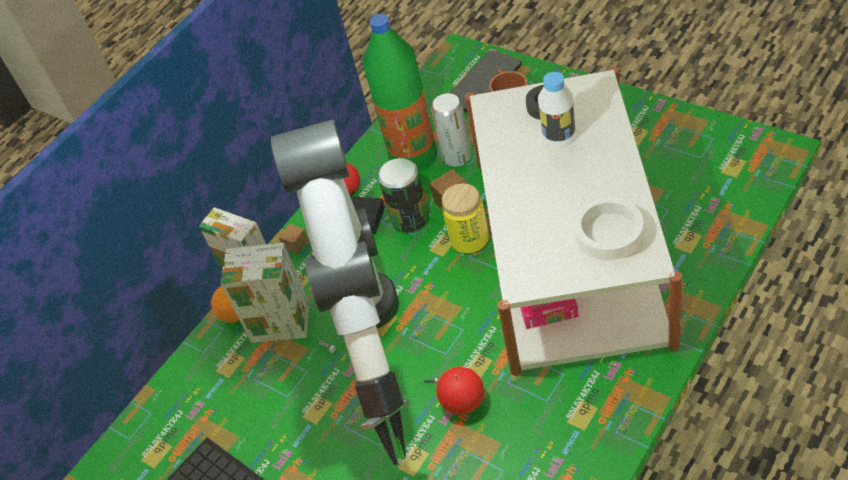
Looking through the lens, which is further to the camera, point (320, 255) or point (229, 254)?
point (229, 254)

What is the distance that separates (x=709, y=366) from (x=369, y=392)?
4.254ft

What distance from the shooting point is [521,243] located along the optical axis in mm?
1517

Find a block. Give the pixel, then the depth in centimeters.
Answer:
(294, 238), 178.5 centimeters

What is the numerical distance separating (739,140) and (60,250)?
1.191m

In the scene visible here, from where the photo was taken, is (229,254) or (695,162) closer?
(229,254)

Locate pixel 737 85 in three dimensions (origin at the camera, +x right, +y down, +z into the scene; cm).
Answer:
(88.8, -43.8, 298.8)

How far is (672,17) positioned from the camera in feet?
10.553

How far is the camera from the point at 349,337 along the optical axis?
136.2 cm

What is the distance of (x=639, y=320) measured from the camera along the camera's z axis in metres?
1.589

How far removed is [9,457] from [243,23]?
918mm

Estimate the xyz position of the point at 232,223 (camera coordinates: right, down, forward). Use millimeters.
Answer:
(-298, -26, 1644)

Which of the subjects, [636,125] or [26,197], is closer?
[26,197]

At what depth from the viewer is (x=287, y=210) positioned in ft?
7.799

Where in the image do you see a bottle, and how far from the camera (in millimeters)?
(556, 112), 1566 millimeters

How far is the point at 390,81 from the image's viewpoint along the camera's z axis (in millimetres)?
1715

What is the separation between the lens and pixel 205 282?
2.218 m

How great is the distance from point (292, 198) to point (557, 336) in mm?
958

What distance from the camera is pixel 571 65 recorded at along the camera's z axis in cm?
315.6
